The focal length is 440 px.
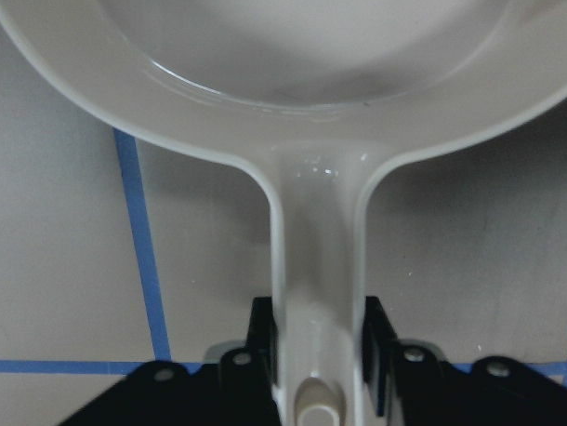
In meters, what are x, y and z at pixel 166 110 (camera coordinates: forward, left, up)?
(0.158, 0.042, 0.037)

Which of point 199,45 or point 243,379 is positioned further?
point 199,45

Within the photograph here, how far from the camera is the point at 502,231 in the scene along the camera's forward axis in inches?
8.50

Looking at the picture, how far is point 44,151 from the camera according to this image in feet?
0.694

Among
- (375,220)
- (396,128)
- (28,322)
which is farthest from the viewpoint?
(28,322)

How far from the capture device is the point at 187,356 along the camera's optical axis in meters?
0.254

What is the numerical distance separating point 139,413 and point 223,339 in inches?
6.33

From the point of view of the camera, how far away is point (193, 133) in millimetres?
149

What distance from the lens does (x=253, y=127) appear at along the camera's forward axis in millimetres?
166

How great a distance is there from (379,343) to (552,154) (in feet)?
0.464

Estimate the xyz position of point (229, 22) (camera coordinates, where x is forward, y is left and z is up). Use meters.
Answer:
(0.175, 0.022, 0.077)

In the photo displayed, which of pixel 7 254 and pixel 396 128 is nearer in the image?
pixel 396 128

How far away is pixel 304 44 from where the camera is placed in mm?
177

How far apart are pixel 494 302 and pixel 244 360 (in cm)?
17.3

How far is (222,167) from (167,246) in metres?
0.053

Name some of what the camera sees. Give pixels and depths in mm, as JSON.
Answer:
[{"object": "handle", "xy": [317, 298], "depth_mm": 153}]

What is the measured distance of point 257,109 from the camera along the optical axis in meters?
0.183

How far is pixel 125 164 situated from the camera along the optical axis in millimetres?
212
